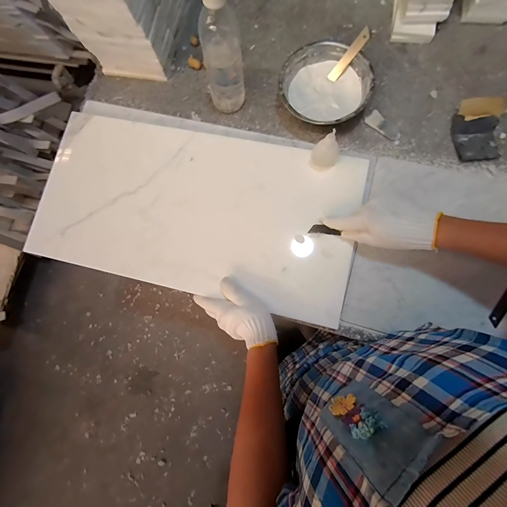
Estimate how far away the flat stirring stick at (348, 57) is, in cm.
47.5
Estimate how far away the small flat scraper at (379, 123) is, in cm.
49.0
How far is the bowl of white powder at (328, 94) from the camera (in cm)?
48.1
